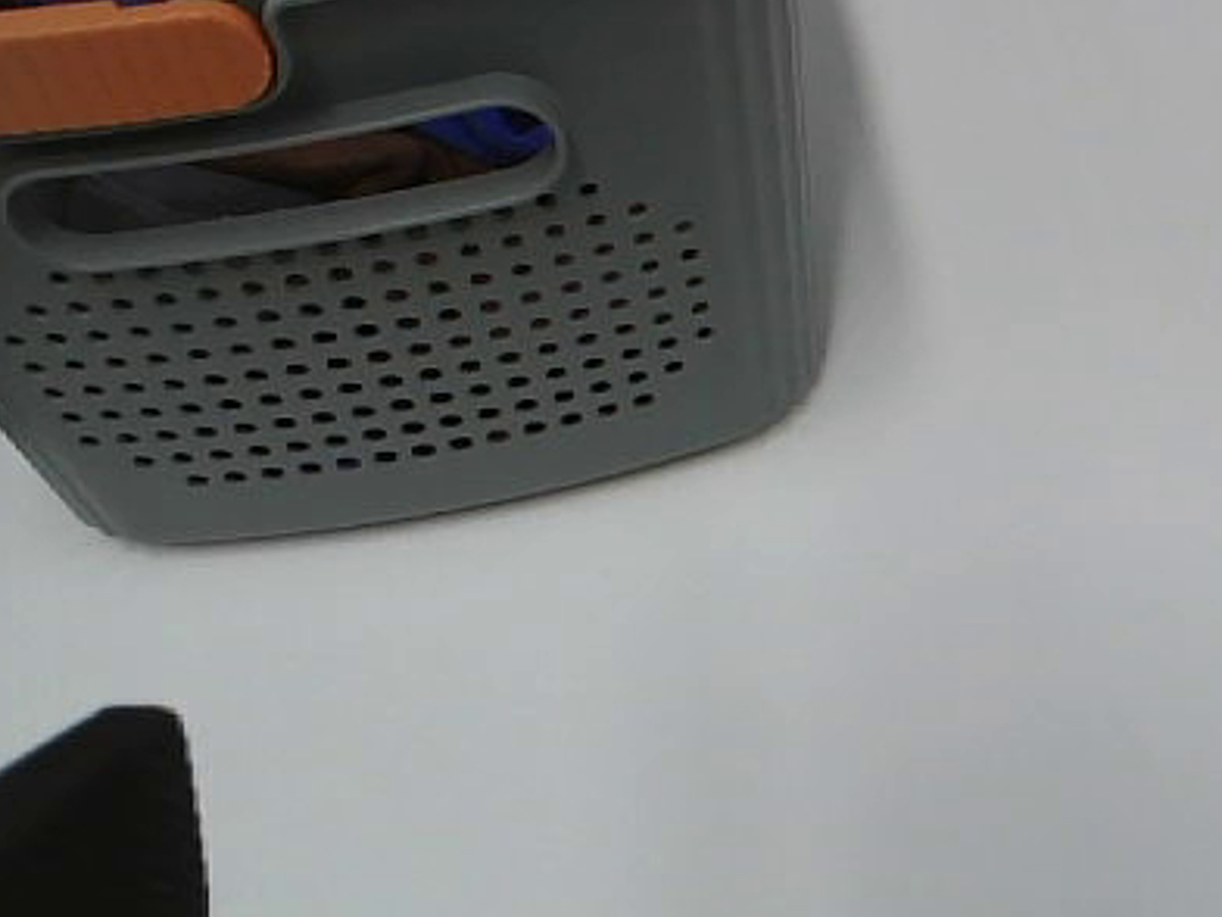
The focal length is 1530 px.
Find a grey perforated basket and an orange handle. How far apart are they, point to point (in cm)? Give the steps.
Grey perforated basket: pixel (578, 316), depth ≈ 39.2 cm
Orange handle: pixel (79, 67), depth ≈ 29.9 cm
Difference in the image plane ≈ 9.2 cm
Depth difference = 39.2 - 29.9 = 9.3 cm
Distance = √(difference in the image plane² + depth difference²) = √(9.2² + 9.3²) = 13.1 cm
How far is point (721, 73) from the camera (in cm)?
34.8
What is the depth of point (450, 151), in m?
0.36
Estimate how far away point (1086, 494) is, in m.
0.44
